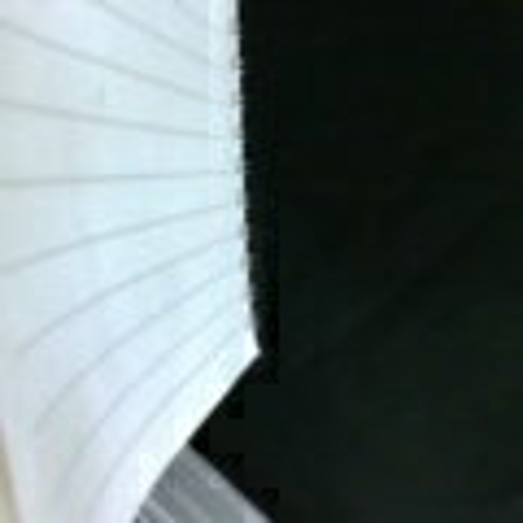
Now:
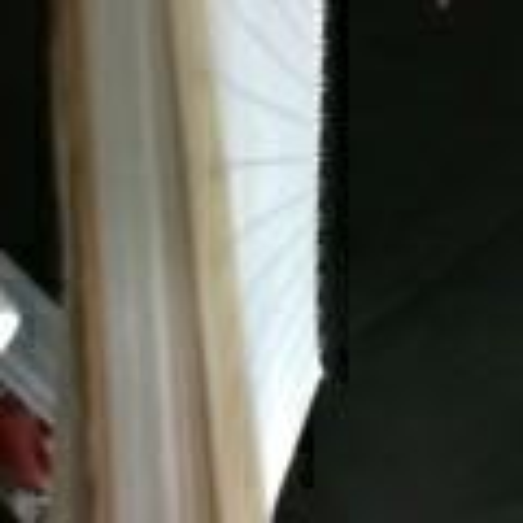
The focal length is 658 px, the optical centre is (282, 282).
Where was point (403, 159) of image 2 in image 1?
[382, 155]
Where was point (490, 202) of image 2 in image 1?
[470, 194]
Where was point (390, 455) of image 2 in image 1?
[389, 453]
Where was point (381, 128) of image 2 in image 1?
[358, 126]
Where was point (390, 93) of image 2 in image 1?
[364, 91]
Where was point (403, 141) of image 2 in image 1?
[380, 137]
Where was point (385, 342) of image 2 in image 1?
[377, 338]
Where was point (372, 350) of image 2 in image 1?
[365, 348]
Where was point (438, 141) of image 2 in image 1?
[415, 136]
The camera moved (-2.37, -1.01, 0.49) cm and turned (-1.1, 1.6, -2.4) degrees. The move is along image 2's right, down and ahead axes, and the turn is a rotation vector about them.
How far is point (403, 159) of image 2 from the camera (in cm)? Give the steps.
Same point in image 1: (382, 155)
Lens distortion: small
With the camera's turn undone = (382, 155) rotated by (1.1, -1.6, 2.4) degrees = (369, 146)
Parallax in x = 369 − 403 = -34 px
Pixels from centre = 369 − 282 = 87 px
Depth = (focal length × move right − pixels from centre × move ahead) / parallax = (658 × (-2.37) − 87 × 0.49) / (-34) = (-1559.46 − 42.63) / (-34) = -1602.09 / (-34) = 47.1 cm
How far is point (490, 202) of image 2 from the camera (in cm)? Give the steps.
Same point in image 1: (470, 194)
Lens distortion: small
With the camera's turn undone = (470, 194) rotated by (1.1, -1.6, 2.4) degrees = (455, 189)
Parallax in x = 455 − 490 = -35 px
Pixels from centre = 455 − 282 = 173 px
Depth = (focal length × move right − pixels from centre × move ahead) / parallax = (658 × (-2.37) − 173 × 0.49) / (-35) = (-1559.46 − 84.77) / (-35) = -1644.23 / (-35) = 47.0 cm
